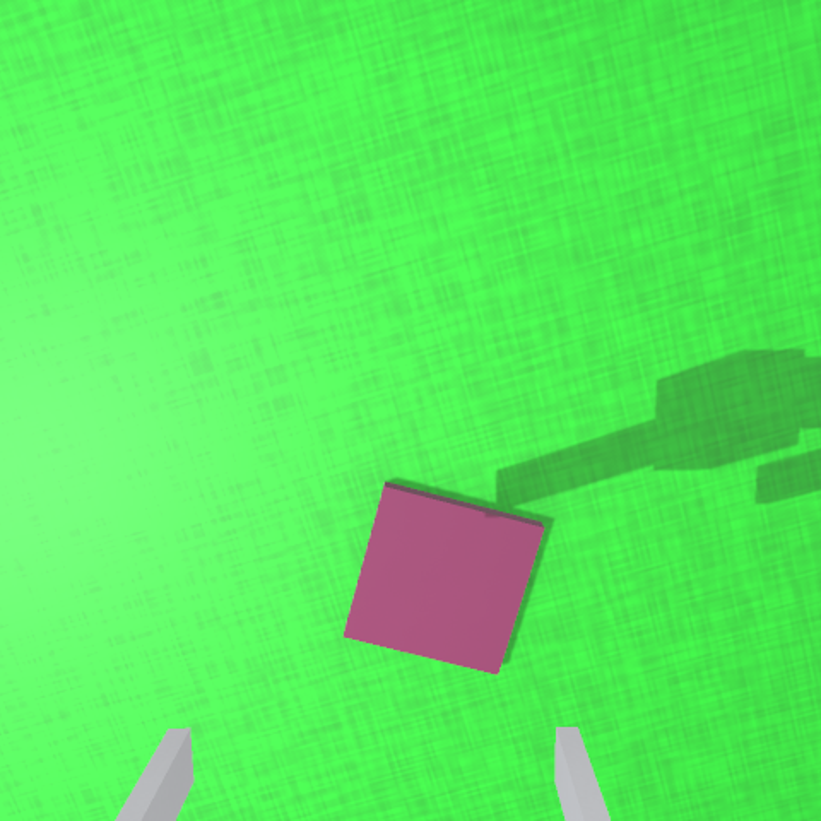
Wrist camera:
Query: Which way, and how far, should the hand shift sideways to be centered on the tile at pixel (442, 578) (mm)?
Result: 15 right
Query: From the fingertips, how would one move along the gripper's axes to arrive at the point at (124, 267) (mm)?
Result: 80 left, 91 up and 97 forward
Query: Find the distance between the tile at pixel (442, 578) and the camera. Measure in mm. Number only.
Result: 227
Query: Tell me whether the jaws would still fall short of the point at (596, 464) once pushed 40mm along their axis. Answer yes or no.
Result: yes
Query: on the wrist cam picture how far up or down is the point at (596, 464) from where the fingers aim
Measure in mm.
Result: 30 up
